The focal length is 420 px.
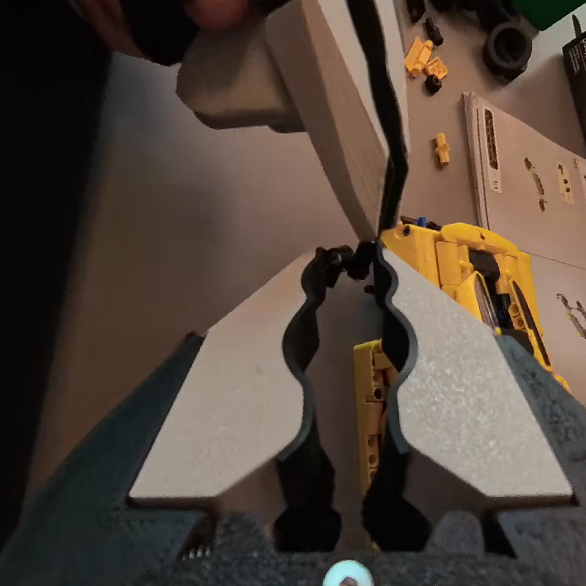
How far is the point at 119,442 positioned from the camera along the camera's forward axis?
0.250ft

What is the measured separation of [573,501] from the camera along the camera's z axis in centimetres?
5.7

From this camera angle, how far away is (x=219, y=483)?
67 mm

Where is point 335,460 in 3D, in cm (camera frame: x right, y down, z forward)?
(2.3, 8.4, 21.1)

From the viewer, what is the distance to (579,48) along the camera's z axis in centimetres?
44.1

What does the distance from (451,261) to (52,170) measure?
176 millimetres

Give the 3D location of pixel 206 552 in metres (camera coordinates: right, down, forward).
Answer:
(-0.012, 0.038, 0.064)

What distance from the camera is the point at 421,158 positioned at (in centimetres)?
30.0

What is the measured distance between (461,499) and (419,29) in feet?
1.25

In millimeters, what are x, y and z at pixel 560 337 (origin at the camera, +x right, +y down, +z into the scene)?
(207, 34, 297)

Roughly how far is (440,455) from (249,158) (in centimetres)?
20.1

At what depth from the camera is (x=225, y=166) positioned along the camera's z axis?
0.23 metres

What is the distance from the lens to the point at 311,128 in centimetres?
11.7

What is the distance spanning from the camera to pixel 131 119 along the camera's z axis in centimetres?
21.1

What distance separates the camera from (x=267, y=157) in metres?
0.24
